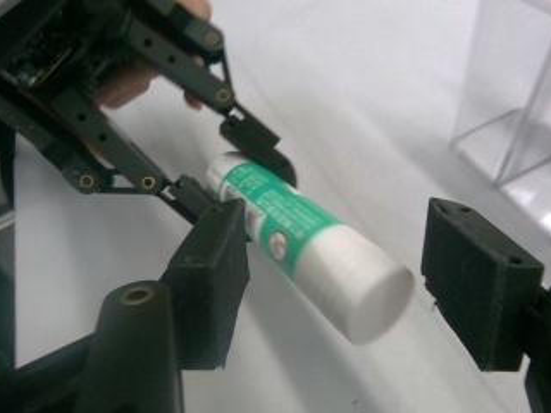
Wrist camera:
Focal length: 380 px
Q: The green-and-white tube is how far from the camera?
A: It's about 10.6 cm away.
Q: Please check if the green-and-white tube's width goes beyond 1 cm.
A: Yes.
